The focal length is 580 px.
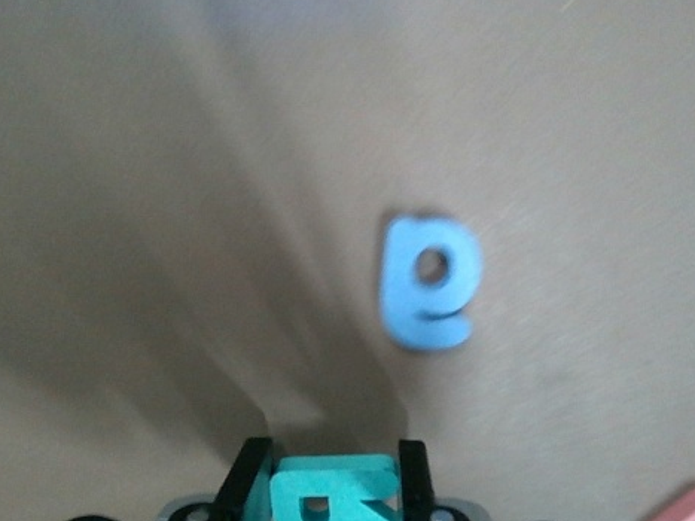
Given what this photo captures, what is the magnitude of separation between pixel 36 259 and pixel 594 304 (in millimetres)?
147

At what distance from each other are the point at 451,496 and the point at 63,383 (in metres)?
0.114

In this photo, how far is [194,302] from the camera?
6.01 inches

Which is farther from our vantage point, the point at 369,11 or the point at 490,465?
the point at 490,465

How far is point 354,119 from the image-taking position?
141mm

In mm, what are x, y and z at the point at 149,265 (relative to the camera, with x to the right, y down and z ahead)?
(-51, 1, 150)

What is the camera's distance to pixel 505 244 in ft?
0.486

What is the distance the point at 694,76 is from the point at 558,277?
5.9 centimetres

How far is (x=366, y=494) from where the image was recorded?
141mm

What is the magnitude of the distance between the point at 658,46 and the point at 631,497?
0.126m

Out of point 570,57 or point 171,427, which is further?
point 171,427

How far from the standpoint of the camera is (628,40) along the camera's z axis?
0.136m

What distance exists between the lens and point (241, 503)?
0.126 metres

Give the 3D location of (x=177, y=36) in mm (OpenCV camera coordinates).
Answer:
(-40, -53, 138)

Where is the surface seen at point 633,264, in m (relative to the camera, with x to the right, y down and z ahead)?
(0.076, 0.001, 0.149)

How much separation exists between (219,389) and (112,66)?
8.6 centimetres

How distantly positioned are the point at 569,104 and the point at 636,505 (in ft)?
0.388

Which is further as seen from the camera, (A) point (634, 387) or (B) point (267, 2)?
(A) point (634, 387)

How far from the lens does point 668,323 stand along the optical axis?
0.500ft

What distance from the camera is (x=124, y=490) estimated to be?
16.6 centimetres

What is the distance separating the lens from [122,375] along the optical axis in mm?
158
